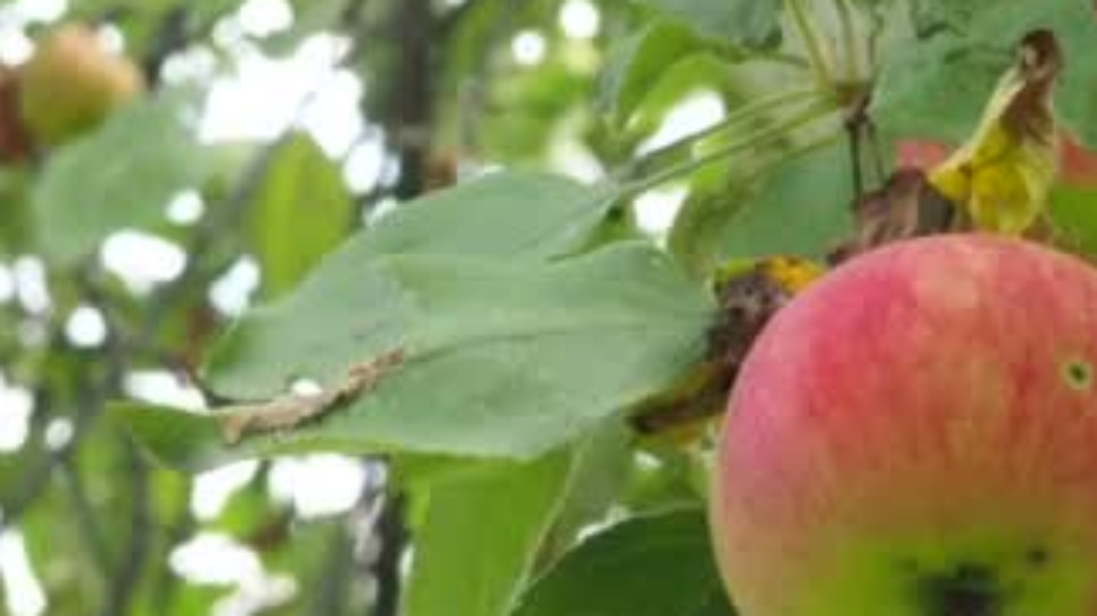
<question>Width of the curled leaf at [1010, 147] please. Report lengths in centimetres.</question>
<answer>1.2cm</answer>
<question>For this image, determine the depth of the green leaf at [472, 350]. Report lengths in centimetres.</question>
<answer>55.1cm</answer>
<question>camera to the curled leaf at [1010, 147] distance pls
Report lengths in centimetres.</question>
<answer>56.9cm</answer>
